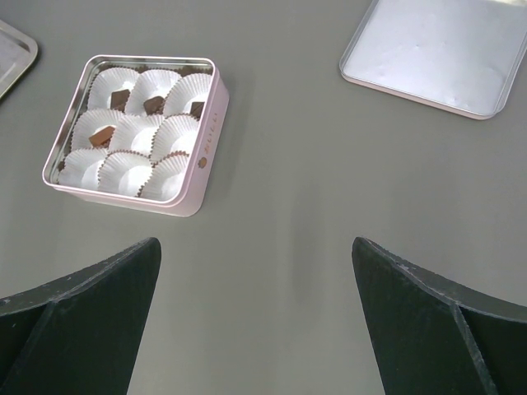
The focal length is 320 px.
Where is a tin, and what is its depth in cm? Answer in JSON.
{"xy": [205, 123], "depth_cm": 36.1}
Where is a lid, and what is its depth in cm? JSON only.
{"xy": [436, 58], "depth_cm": 37.5}
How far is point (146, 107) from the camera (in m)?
0.416
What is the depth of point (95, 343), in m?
0.091
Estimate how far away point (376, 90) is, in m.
0.381
